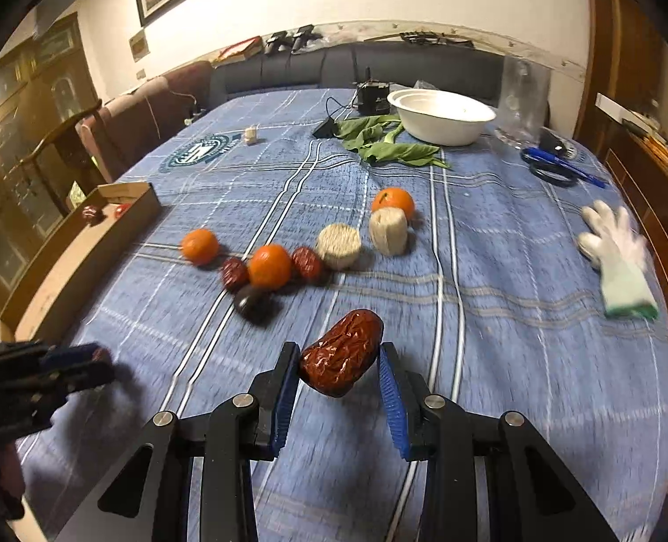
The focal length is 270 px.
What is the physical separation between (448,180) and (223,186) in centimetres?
24.8

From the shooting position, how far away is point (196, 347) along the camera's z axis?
0.530ft

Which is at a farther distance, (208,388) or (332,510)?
(208,388)

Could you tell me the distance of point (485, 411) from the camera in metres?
0.116

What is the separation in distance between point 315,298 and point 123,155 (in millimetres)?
1290

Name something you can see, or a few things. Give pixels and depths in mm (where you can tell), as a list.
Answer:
- large red date (343, 358): 103 mm
- dark fruit (252, 303): 163 mm
- clear glass (521, 104)
- white glove (616, 258)
- white bowl (446, 115)

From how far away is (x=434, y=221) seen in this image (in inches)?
8.31

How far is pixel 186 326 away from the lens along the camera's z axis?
173mm

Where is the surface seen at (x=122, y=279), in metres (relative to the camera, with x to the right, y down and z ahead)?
(-0.214, 0.007, 0.214)

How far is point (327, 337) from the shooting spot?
112mm

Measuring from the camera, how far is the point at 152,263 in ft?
0.727

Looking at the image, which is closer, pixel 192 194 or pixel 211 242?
pixel 211 242

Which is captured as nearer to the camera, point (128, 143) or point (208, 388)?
point (208, 388)

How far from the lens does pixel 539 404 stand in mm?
110

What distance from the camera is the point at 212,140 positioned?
16.36 inches

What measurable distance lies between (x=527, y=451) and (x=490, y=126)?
47.1 cm

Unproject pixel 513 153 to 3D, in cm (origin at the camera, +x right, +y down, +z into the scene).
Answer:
(25.2, -16.9, 29.8)

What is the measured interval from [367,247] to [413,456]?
0.523 ft
